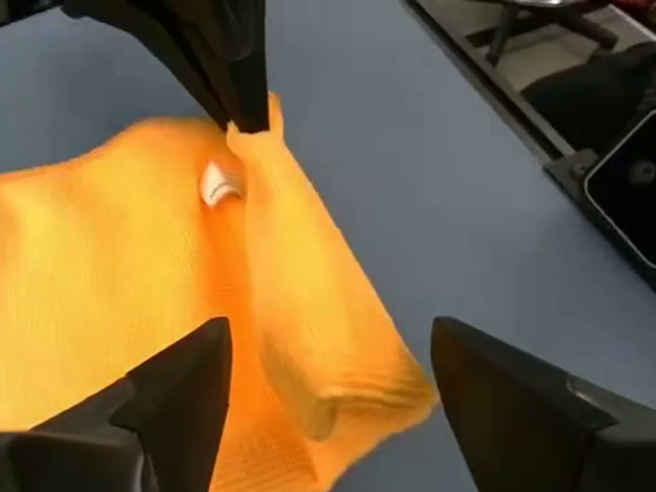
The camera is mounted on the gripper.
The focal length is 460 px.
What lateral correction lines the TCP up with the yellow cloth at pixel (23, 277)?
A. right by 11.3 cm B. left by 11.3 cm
B
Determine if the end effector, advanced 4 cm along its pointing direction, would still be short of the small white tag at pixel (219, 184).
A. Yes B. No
A
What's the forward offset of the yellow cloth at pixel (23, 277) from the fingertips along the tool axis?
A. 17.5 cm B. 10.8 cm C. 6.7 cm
C
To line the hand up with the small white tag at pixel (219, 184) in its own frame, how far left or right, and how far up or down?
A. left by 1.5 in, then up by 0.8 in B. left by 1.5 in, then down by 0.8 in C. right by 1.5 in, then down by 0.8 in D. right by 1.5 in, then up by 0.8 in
A
